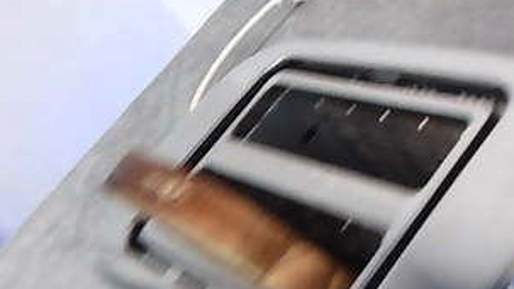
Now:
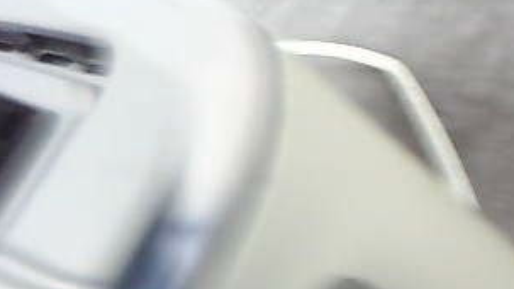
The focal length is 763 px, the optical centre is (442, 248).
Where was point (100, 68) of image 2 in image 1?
[498, 100]
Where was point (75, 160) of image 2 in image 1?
[505, 140]
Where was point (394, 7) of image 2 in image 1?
hidden
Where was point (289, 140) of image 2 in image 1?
out of view
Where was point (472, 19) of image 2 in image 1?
out of view
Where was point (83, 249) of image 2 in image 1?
out of view
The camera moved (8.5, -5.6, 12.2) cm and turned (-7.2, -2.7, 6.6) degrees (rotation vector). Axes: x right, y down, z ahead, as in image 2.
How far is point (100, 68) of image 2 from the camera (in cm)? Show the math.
Match in image 1: (498, 100)
Lens distortion: small
With the camera's turn undone = (498, 100) rotated by (7.2, 2.7, -6.6) degrees = (513, -11)
Disparity in x = 513 - 100 = 413 px
Pixels from centre = 513 - 442 = 71 px
Depth = (focal length * move right - pixels from centre * move ahead) / disparity = (763 * 8.5 - 71 * 12.2) / 413 = (6485.5 - 866.2) / 413 = 5619.3 / 413 = 13.6 cm
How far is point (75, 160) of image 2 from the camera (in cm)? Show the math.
Match in image 1: (505, 140)
Lens distortion: small
With the camera's turn undone = (505, 140) rotated by (7.2, 2.7, -6.6) degrees = (525, 30)
Disparity in x = 525 - 75 = 450 px
Pixels from centre = 525 - 442 = 83 px
Depth = (focal length * move right - pixels from centre * move ahead) / disparity = (763 * 8.5 - 83 * 12.2) / 450 = (6485.5 - 1012.6) / 450 = 5472.9 / 450 = 12.2 cm
